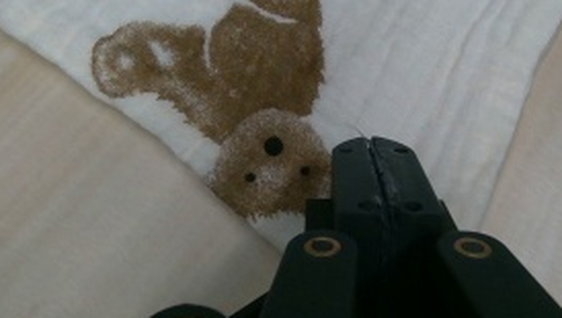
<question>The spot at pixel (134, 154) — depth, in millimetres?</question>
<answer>122 mm</answer>
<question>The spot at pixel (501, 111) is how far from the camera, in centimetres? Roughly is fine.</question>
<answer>12 cm</answer>
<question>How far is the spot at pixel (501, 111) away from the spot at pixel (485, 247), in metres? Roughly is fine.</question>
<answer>0.06 m</answer>
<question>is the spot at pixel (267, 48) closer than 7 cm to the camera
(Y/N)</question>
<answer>N</answer>
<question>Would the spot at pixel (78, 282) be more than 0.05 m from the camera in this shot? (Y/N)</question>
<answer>Y</answer>
